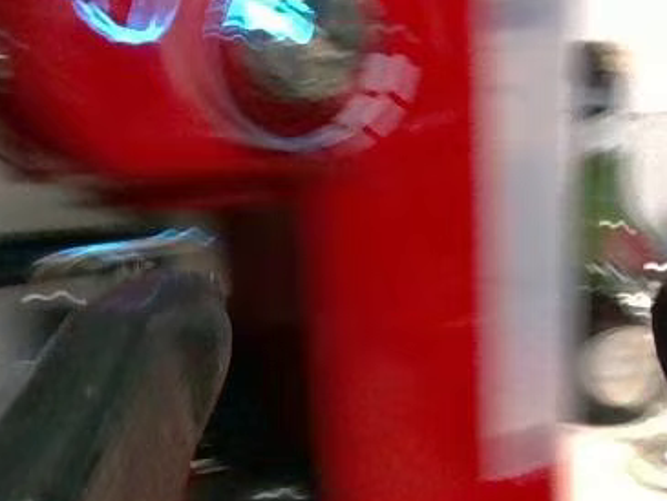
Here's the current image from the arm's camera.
Quick one: depth of the spot at pixel (565,4)? (Unit: m) Answer in a sentence. The camera sees the spot at pixel (565,4) at a depth of 0.274 meters.
Depth difference? the spot at pixel (295,278) vs. the spot at pixel (8,106). (Unit: m) Answer in a sentence. The depth gap between the spot at pixel (8,106) and the farther spot at pixel (295,278) is 0.048 meters.
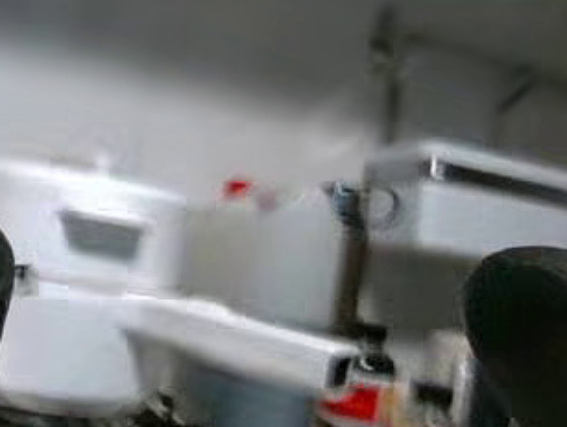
Quick one: depth of the spot at pixel (128,357)? (Unit: m) Answer in a sentence. The camera sees the spot at pixel (128,357) at a depth of 0.522 meters.
